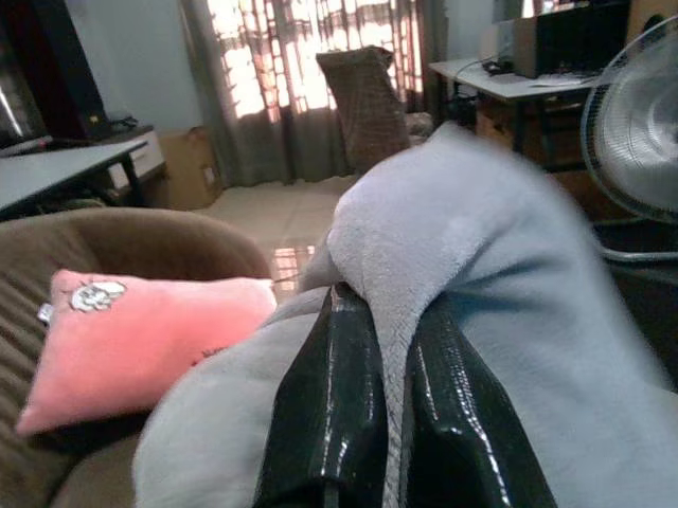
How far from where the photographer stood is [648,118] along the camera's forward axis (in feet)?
3.08

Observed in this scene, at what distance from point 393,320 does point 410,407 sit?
1.6 centimetres

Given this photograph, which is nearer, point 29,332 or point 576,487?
point 576,487

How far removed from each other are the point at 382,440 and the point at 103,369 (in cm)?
65.3

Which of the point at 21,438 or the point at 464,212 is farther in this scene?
the point at 21,438

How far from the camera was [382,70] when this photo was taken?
1.41 m

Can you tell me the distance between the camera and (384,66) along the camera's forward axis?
4.599 feet

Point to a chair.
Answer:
(371, 95)

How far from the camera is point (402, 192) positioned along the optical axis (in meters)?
0.10

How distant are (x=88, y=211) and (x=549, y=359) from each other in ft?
3.01

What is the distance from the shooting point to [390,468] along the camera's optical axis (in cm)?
6.4

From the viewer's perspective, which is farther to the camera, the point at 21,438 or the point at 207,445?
the point at 21,438

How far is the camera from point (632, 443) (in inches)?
3.63

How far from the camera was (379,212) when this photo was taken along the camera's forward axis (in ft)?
0.32

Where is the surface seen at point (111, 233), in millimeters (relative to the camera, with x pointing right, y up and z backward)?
(-440, 41, -813)

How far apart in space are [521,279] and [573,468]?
4.1 cm

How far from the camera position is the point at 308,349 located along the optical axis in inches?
2.70

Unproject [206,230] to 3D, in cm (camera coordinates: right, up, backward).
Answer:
(-28.0, 5.0, -87.4)
